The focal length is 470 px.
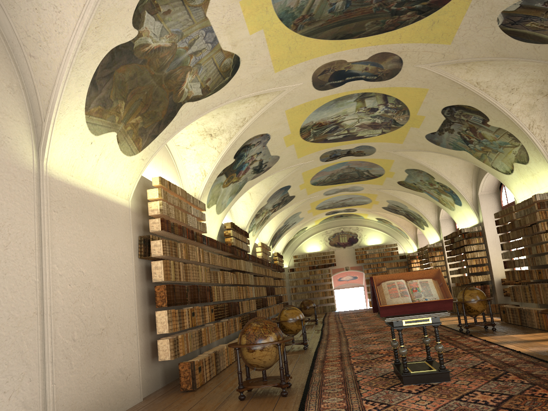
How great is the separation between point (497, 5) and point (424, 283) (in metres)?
5.81

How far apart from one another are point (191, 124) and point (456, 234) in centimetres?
1469

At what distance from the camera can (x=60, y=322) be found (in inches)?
282

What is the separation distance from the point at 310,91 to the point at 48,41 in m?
7.92

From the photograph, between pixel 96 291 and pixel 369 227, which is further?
pixel 369 227

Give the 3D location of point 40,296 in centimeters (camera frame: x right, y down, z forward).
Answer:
(-341, 118, 692)

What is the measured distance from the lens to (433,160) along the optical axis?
20.6 m

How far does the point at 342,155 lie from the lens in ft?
68.4

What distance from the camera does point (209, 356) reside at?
449 inches

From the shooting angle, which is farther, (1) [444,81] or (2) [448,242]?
(2) [448,242]

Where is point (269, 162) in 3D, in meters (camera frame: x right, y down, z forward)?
(-0.15, -2.00, 18.06)

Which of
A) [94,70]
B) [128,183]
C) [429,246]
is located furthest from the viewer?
[429,246]

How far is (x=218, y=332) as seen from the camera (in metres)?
14.4

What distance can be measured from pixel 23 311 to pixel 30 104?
3138 millimetres

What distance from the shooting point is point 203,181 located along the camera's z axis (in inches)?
580

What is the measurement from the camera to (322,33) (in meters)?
10.6

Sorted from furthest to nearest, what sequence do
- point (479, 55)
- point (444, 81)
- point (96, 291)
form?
1. point (444, 81)
2. point (479, 55)
3. point (96, 291)

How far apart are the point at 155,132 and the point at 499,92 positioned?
934cm

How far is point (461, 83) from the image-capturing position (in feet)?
42.7

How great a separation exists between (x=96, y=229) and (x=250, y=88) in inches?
212

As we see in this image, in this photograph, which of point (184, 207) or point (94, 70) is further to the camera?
point (184, 207)

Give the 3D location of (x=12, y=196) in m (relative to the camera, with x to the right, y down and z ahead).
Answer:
(-3.63, -0.26, 6.58)

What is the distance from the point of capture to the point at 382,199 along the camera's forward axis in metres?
30.3
